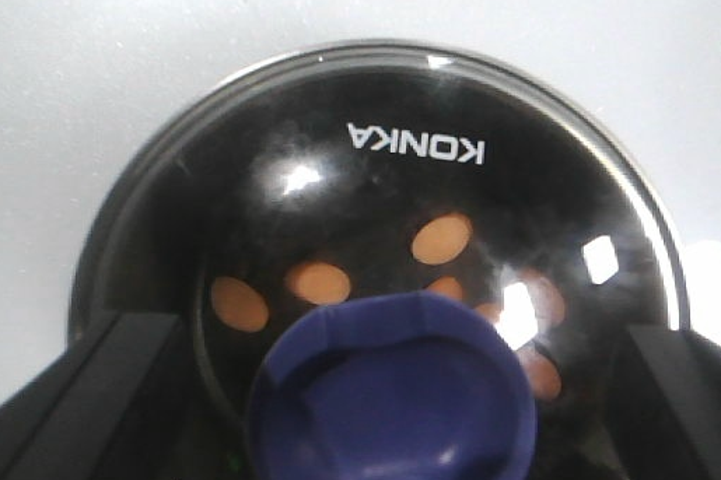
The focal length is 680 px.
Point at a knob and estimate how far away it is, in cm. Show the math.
Position in the image: (392, 417)
Endpoints: (250, 455), (532, 397)
Size in pixels = √((532 − 250)² + (455 − 397)²) = 288 px
Physical size ≈ 6.1 cm
Depth = focal length × physical size ÷ size in pixels = 680 × 6.1 ÷ 288 = 14.4 cm
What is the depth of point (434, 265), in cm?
27.3
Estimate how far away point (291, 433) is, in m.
0.146
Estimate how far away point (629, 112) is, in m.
0.285
